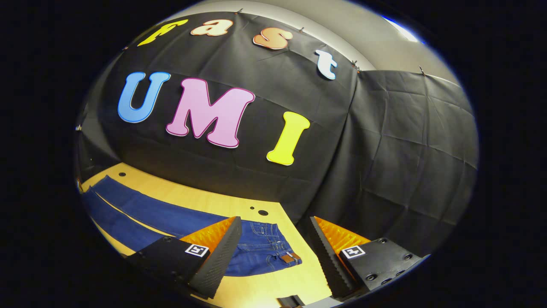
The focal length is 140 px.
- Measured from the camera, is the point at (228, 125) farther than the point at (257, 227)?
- yep
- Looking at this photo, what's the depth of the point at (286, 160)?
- 74.8 cm or so.
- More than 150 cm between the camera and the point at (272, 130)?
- nope
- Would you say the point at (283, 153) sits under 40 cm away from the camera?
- nope
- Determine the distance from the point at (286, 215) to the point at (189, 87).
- ~86.3 cm
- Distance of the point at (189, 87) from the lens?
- Close to 46.4 cm.
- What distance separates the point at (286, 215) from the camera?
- Around 65.3 cm.
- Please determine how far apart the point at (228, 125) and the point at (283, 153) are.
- Somewhere around 32.8 cm.
